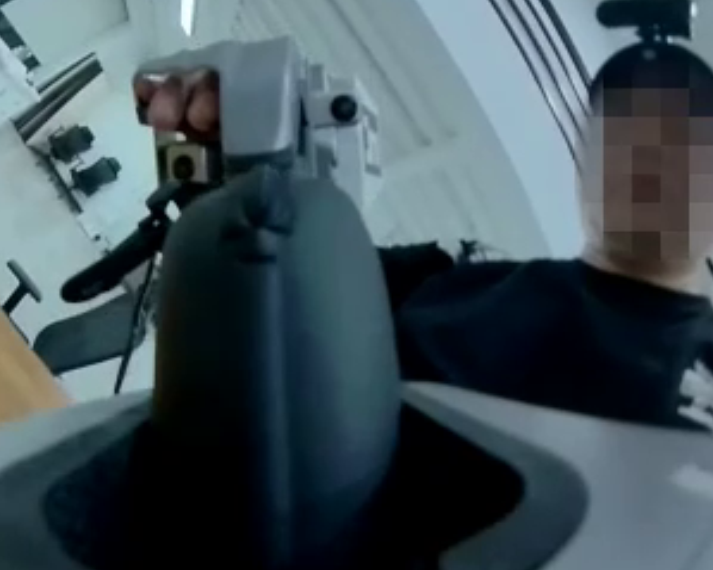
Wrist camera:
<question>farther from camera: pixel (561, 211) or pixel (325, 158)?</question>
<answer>pixel (561, 211)</answer>
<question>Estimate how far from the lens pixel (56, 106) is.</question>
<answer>10.5 ft</answer>
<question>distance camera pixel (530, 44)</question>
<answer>5.5 ft</answer>
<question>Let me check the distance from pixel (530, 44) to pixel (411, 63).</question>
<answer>2.4 ft</answer>
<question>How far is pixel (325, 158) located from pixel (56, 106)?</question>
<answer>17.4 ft</answer>
